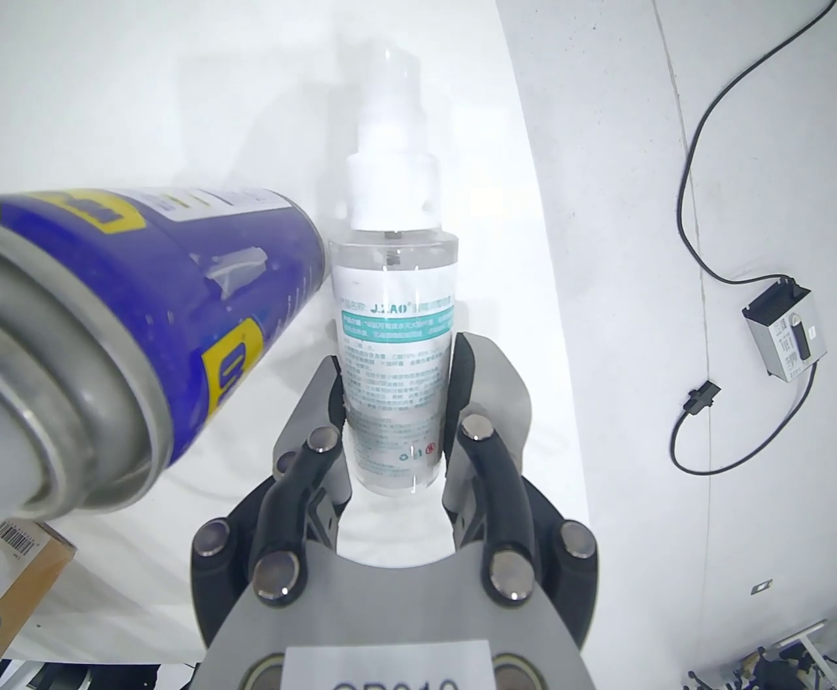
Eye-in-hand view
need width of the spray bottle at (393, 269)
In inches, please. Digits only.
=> 1.4
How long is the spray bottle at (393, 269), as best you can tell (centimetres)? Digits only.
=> 14.4
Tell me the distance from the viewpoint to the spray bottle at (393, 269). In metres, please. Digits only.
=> 0.083
